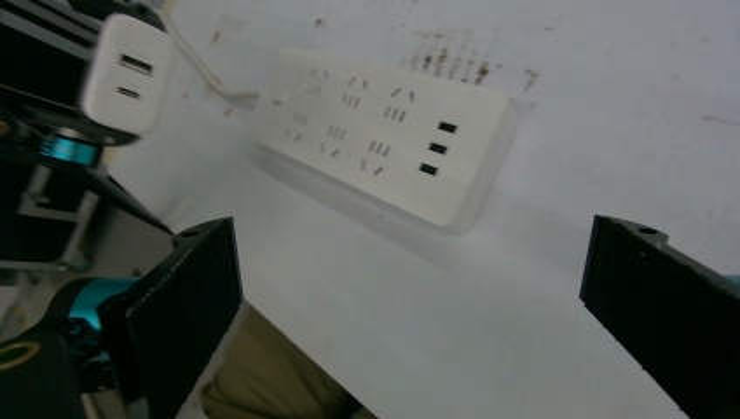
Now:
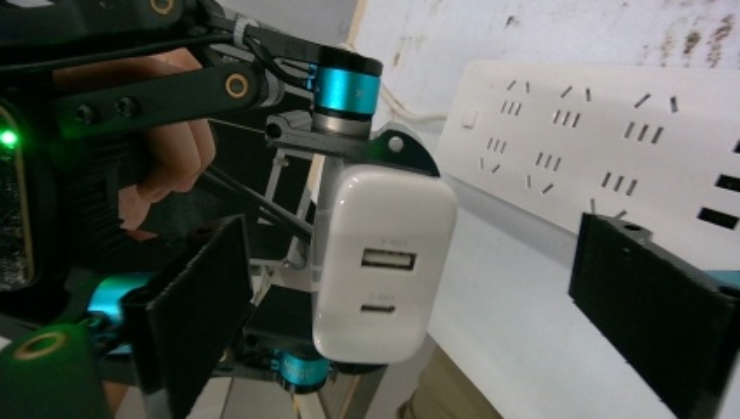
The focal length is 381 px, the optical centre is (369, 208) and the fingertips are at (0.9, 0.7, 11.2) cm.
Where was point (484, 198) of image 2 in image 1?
[286, 163]
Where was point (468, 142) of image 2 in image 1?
[277, 115]
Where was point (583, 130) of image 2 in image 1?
[360, 110]
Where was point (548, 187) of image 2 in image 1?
[335, 152]
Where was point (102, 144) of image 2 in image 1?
out of view
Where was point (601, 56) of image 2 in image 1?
[376, 60]
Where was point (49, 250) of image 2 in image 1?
out of view
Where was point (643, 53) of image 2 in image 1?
[401, 63]
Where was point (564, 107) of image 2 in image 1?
[349, 92]
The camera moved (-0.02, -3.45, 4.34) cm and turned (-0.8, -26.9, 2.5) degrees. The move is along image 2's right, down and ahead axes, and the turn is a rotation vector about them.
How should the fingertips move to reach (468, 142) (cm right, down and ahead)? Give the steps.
Same point in image 1: (277, 115)
Lens distortion: small
Without the rotation = (277, 115) rotated by (0.8, 26.9, -2.5) degrees = (455, 110)
Parallax in y = 110 − 142 = -32 px
Pixels from centre = 110 − 208 = -98 px
Depth = (focal length × move down − pixels from centre × move ahead) / parallax = (381 × (-3.45) − (-98) × 4.34) / (-32) = (-1314.45 − (-425.32)) / (-32) = -889.13 / (-32) = 27.8 cm
Right of the camera = (x − centre x) × depth / focal length = (468 − 369) × 27.8 / 381 = 7.2 cm
Down from the camera = (y − centre y) × depth / focal length = (142 − 208) × 27.8 / 381 = -4.8 cm
Offset = (right, down, depth) − fingertips = (7.2, -4.8, 27.8) − (0.9, 0.7, 11.2) = (6.3, -5.5, 16.6) cm
Between the fingers? no
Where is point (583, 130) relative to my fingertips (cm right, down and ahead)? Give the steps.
Same point in image 1: (360, 110)
Lens distortion: small
Without the rotation = (360, 110) rotated by (0.8, 26.9, -2.5) degrees = (546, 90)
Parallax in y = 90 − 130 = -40 px
Pixels from centre = 90 − 208 = -118 px
Depth = (focal length × move down − pixels from centre × move ahead) / parallax = (381 × (-3.45) − (-118) × 4.34) / (-40) = (-1314.45 − (-512.12)) / (-40) = -802.33 / (-40) = 20.1 cm
Right of the camera ≈ 11.4 cm
Down from the camera ≈ -4.2 cm
Offset = (right, down, depth) − fingertips = (11.4, -4.2, 20.1) − (0.9, 0.7, 11.2) = (10.5, -4.9, 8.9) cm
Between the fingers? no
